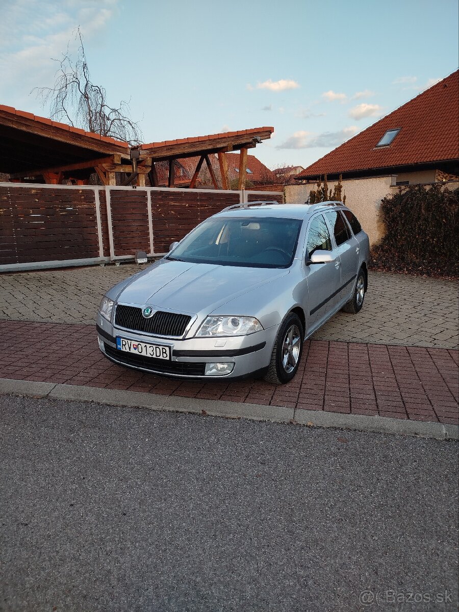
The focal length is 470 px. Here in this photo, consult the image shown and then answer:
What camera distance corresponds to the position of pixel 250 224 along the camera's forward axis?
18.1ft

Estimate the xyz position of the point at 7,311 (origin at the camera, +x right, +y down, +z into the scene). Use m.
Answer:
(-3.60, 0.10, 7.59)

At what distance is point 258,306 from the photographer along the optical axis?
4027 mm

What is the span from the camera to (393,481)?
116 inches

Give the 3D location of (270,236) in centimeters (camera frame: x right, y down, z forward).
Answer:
(46, -78, 527)

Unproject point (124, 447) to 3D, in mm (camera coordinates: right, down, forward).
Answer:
(-769, 1035, 3434)

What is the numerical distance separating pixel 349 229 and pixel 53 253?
737 centimetres

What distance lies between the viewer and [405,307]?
7.78m

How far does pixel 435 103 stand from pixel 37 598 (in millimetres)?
24830

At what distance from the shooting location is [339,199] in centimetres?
1313

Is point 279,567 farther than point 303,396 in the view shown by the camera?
No

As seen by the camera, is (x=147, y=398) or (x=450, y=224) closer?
(x=147, y=398)

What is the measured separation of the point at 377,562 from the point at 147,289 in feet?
9.71

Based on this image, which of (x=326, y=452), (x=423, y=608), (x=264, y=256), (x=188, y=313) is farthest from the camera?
(x=264, y=256)

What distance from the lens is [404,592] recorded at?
2135mm

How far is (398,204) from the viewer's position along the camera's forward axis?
39.6ft

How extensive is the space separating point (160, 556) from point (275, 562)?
1.89 feet

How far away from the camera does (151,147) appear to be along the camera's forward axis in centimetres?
1302

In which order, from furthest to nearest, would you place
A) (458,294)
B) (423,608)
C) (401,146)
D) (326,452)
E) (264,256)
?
(401,146)
(458,294)
(264,256)
(326,452)
(423,608)

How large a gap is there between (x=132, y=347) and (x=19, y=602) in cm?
219

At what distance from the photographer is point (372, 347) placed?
5676 millimetres

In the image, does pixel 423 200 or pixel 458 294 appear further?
pixel 423 200

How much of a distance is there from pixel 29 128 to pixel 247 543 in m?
11.3
